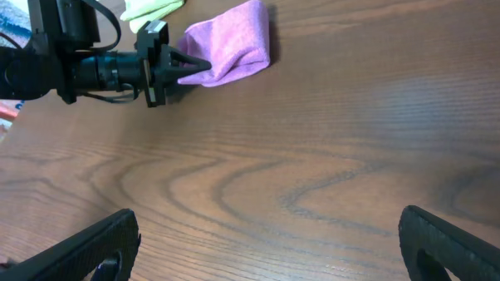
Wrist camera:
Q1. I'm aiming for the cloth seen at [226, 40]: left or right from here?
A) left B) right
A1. A

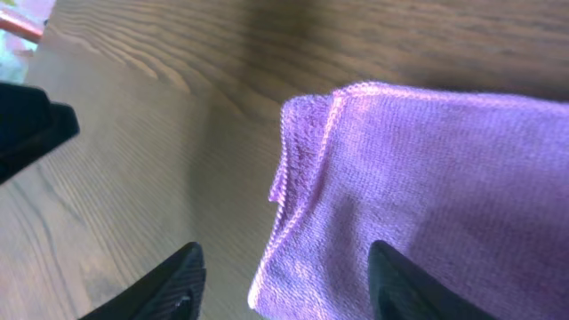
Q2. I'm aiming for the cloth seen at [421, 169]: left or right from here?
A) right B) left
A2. A

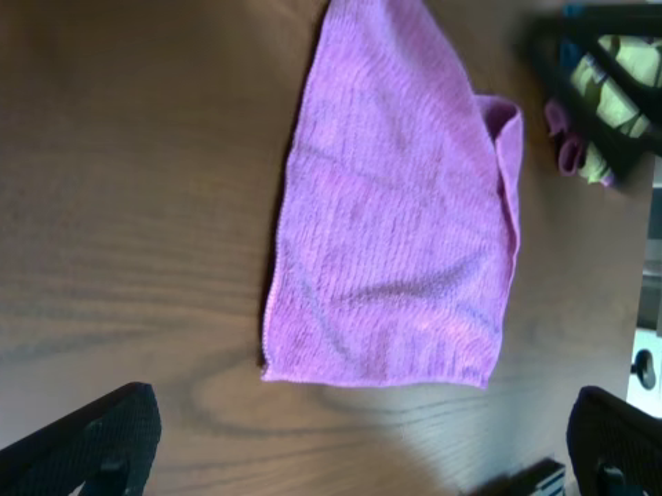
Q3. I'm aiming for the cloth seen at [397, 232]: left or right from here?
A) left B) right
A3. B

